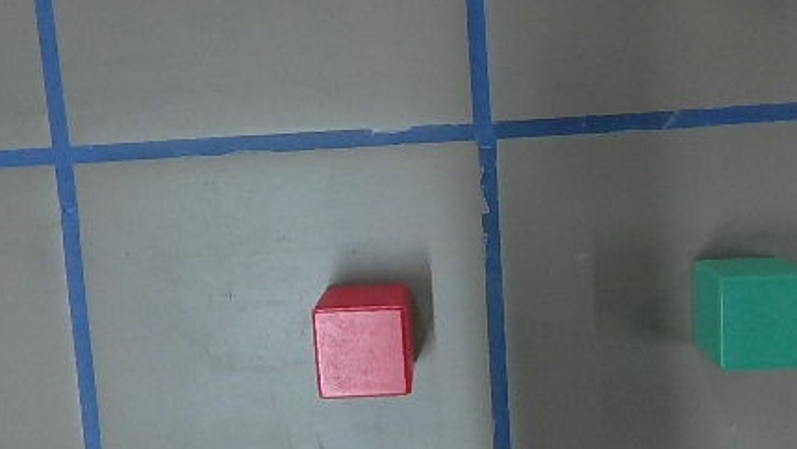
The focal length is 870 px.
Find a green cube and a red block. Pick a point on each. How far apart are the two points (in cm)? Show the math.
Green cube: pixel (755, 307), depth: about 43.8 cm
Red block: pixel (364, 338), depth: about 44.9 cm
Offset in the image plane: about 19.9 cm
Depth offset = 44.9 - 43.8 = 1.1 cm
Distance = sqrt(offset in the image plane^2 + depth offset^2) = sqrt(19.9^2 + 1.1^2) = 19.9 cm
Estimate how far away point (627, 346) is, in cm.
50.2
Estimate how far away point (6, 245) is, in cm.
50.1
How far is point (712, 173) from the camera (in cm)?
48.2
